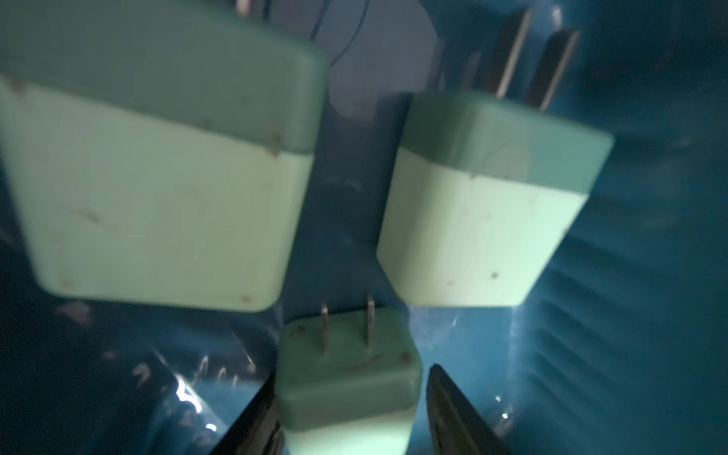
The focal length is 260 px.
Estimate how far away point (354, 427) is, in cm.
7.5
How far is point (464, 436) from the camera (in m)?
0.063
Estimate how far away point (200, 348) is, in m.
0.086
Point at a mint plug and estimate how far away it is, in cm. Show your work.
Position in the image: (347, 390)
Edges: (275, 376), (422, 376)
Size in the image = 422 - 275 = 147 px
True size ≈ 4.2 cm
Distance = focal length * true size / size in the image = 260 * 4.2 / 147 = 7.4 cm
